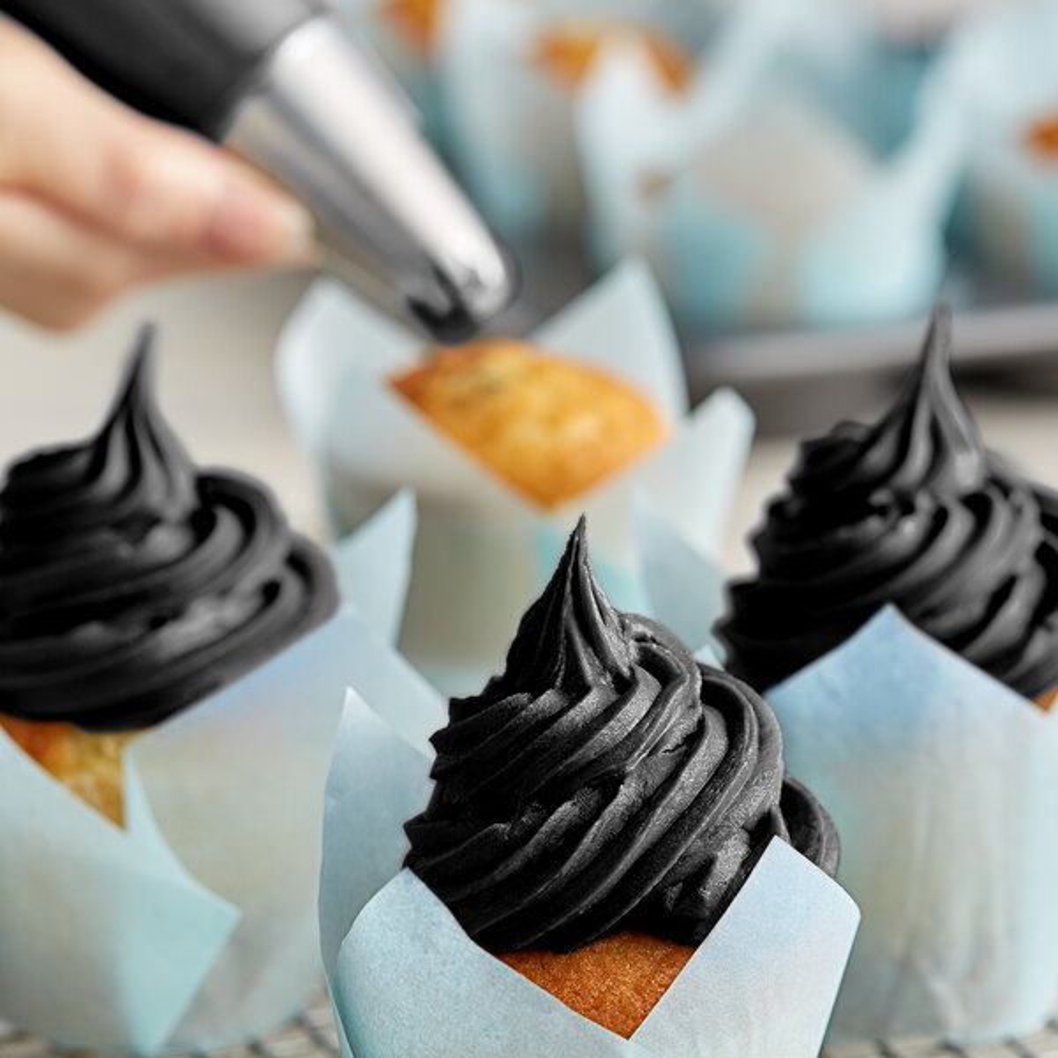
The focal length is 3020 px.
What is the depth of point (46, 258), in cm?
54.0
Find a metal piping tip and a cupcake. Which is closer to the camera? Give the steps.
Metal piping tip: at (372, 182), depth ≈ 48.1 cm
Cupcake: at (581, 854), depth ≈ 36.4 cm
Comparison: 36.4 < 48.1
Answer: cupcake
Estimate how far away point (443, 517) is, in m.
0.528
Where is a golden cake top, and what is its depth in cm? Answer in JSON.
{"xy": [535, 417], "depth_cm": 53.2}
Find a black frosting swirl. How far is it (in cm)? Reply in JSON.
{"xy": [603, 782], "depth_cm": 36.9}
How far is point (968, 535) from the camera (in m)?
0.438
